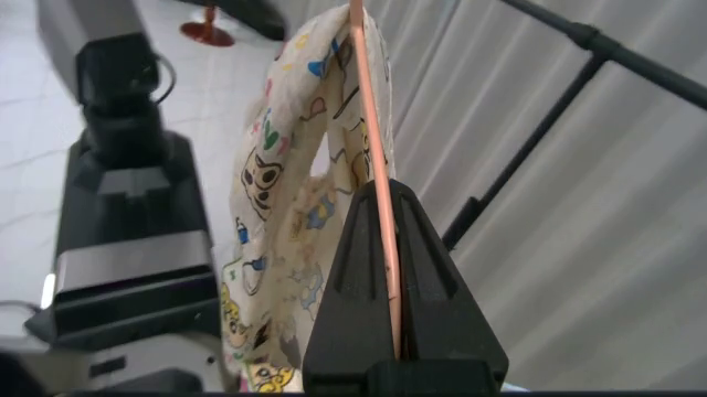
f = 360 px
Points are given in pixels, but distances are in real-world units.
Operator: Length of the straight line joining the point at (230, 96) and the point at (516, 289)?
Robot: As the crow flies, the point at (230, 96) to the point at (516, 289) is 74.0 inches.
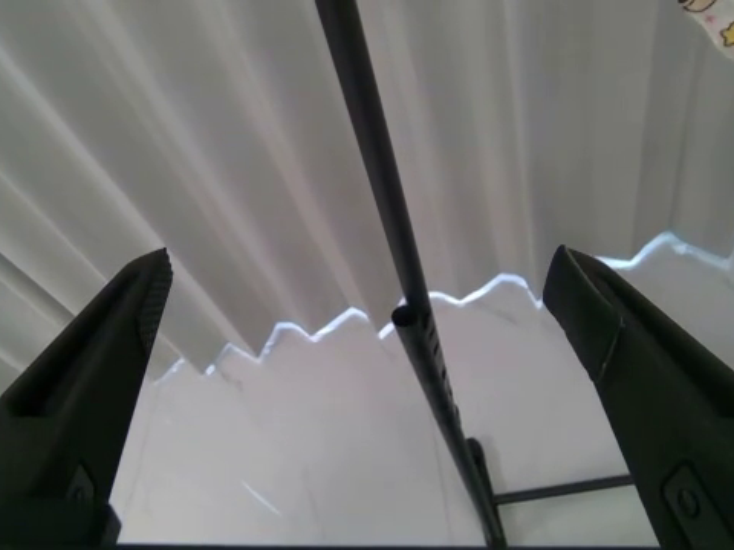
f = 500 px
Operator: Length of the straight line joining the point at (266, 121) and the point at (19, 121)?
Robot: As the crow flies, the point at (266, 121) to the point at (19, 121) is 18.1 inches.
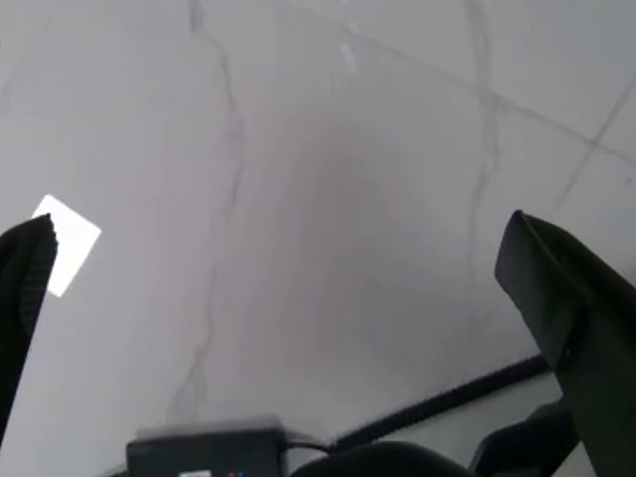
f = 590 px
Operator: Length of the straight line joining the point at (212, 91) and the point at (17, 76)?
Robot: As the crow flies, the point at (212, 91) to the point at (17, 76) is 12.0 inches.
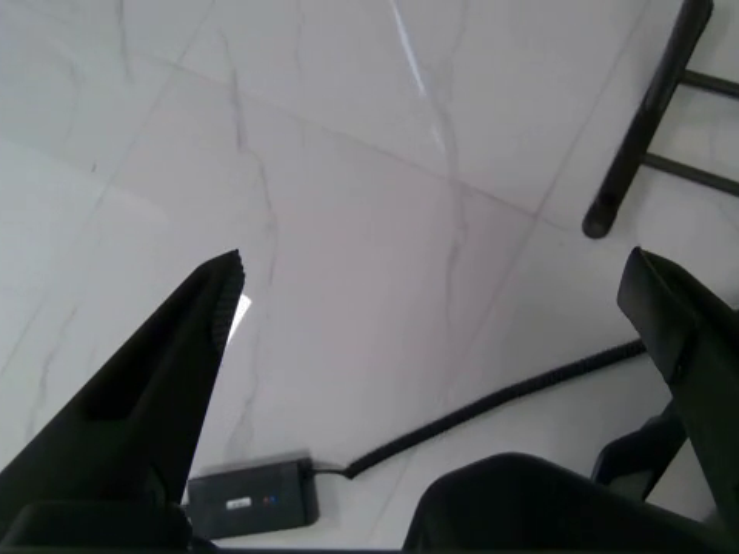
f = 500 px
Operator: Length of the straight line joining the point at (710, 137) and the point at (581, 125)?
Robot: As the crow flies, the point at (710, 137) to the point at (581, 125) is 7.2 inches.
